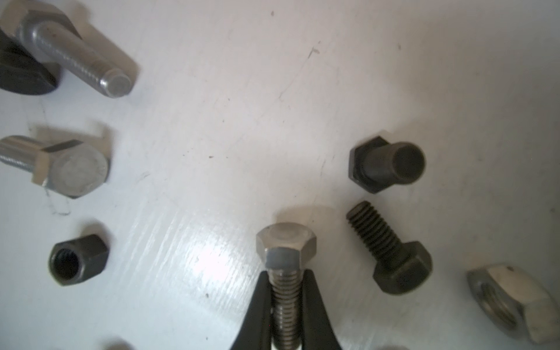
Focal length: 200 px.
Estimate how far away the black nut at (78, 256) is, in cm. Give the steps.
Real span ≈ 1.9 cm
Endpoints: (74, 239), (84, 280)
Span in the image = √((84 − 74)² + (280 − 239)²) = 42 px
Distance from the camera = focal length × real span / span in the image = 200 × 1.9 / 42 = 9.0 cm
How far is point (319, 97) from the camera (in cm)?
9.8
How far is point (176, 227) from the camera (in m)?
0.10
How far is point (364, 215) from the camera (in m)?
0.09
